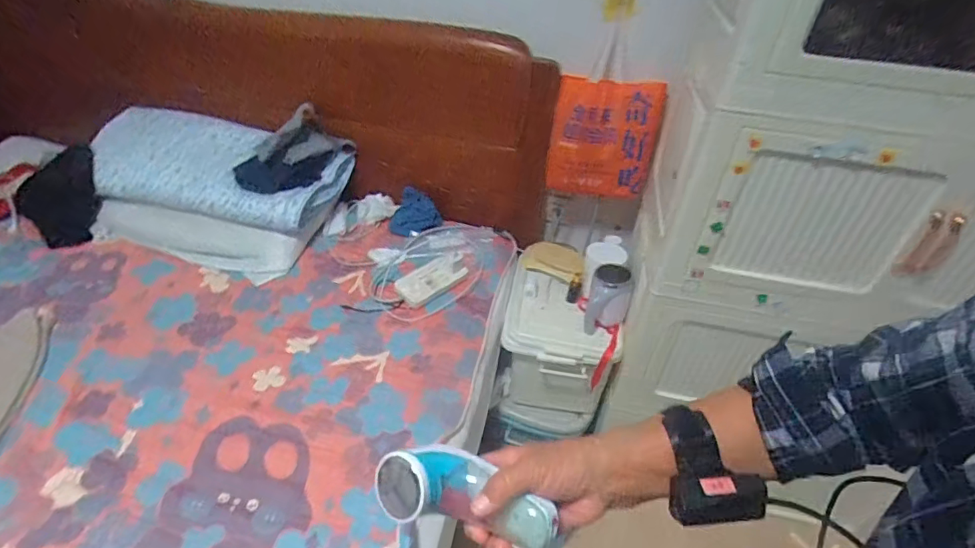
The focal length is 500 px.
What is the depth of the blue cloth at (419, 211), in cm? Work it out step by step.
Opposite edges: (389, 221), (443, 221)
Real size ≈ 15.6 cm
Size in the image = 443 - 389 = 54 px
Distance from the camera = focal length × real size / size in the image = 500 × 15.6 / 54 = 144.4 cm
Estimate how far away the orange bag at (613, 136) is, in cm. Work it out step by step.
Opposite edges: (606, 79), (606, 196)
Real size ≈ 29.3 cm
Size in the image = 196 - 79 = 117 px
Distance from the camera = focal length × real size / size in the image = 500 × 29.3 / 117 = 125.2 cm
